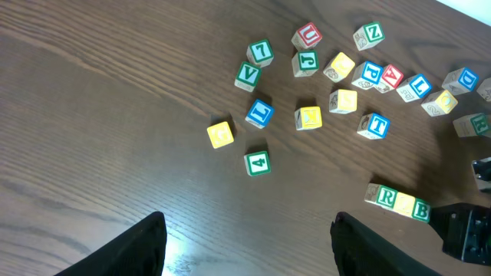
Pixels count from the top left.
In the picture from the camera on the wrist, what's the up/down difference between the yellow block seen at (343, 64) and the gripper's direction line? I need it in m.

0.007 meters up

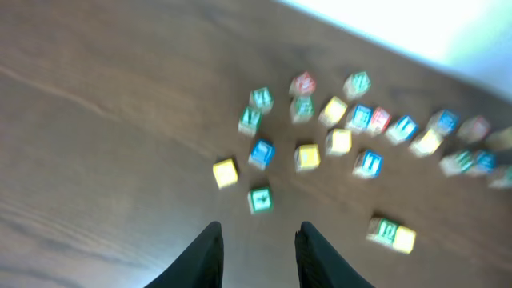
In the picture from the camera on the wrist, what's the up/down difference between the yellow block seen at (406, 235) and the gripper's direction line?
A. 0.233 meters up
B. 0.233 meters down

B

